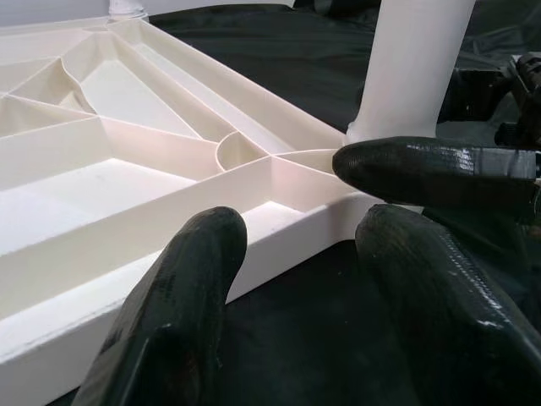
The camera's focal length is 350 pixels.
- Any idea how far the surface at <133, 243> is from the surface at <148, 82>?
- around 22.6cm
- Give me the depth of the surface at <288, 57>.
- around 40.7cm
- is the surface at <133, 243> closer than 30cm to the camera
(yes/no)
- yes
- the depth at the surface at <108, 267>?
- around 14.4cm
